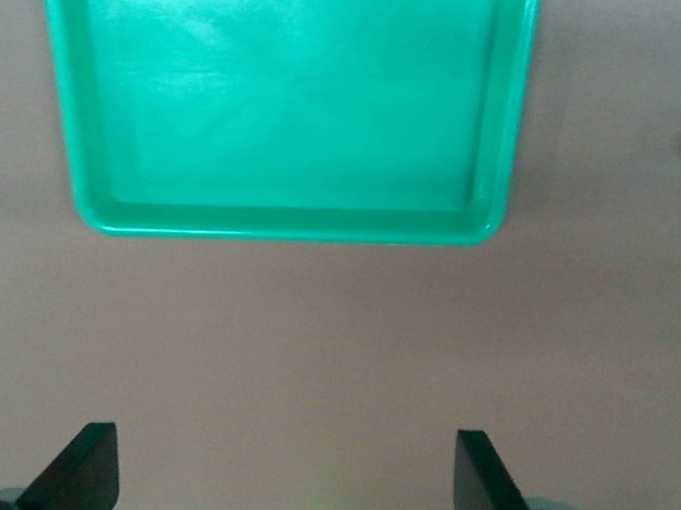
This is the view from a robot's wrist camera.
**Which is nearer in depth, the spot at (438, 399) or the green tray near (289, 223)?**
Going with the green tray near (289, 223).

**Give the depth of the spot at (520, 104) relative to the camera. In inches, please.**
It's roughly 16.5 in from the lens.

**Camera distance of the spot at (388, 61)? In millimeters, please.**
I'd say 426 mm.

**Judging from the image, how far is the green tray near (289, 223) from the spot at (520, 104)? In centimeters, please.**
Around 19.6 cm, point to point.

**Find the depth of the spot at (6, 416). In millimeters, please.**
It's roughly 552 mm from the lens.

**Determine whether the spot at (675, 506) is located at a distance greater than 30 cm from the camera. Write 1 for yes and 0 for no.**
1

